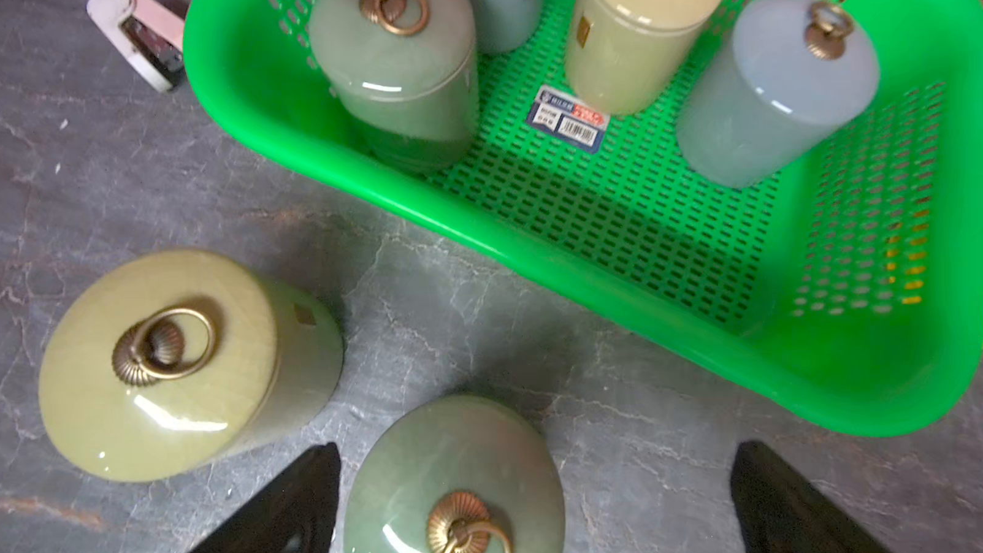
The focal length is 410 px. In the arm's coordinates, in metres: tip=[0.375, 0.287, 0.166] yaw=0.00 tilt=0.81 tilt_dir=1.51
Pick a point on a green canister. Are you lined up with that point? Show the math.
Green canister: at (458, 506)
Going straight down, the gripper lands at: (519, 440)
Error right in the image ≈ -0.021 m
Error up in the image ≈ -0.019 m
Image right, in the arm's axes = (cos(yaw), sin(yaw)) = (cos(0.00), sin(0.00)) = (1.000, 0.000)
Image up, in the arm's axes = (-sin(yaw), cos(yaw)) = (0.000, 1.000)
Move = error right * image right + error up * image up = -0.021 * (1.000, 0.000) + (-0.019) * (0.000, 1.000) = (-0.021, -0.019) m
New position = tip + move = (0.375, 0.287) + (-0.021, -0.019) = (0.354, 0.268) m
Length of the move = sqrt((-0.021)^2 + (-0.019)^2) = 0.028 m
Lined up (within 0.02 m)? 0.028 >= 0.02, so no
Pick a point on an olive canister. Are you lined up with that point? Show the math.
Olive canister: at (159, 365)
Going straight down, the gripper lands at: (519, 440)
Error right in the image ≈ -0.126 m
Error up in the image ≈ 0.023 m
Image right, in the arm's axes = (cos(yaw), sin(yaw)) = (cos(0.00), sin(0.00)) = (1.000, 0.000)
Image up, in the arm's axes = (-sin(yaw), cos(yaw)) = (0.000, 1.000)
Move = error right * image right + error up * image up = -0.126 * (1.000, 0.000) + 0.023 * (0.000, 1.000) = (-0.126, 0.023) m
New position = tip + move = (0.375, 0.287) + (-0.126, 0.023) = (0.249, 0.310) m
Length of the move = sqrt((-0.126)^2 + 0.023^2) = 0.128 m
Lined up (within 0.02 m)? 0.128 >= 0.02, so no
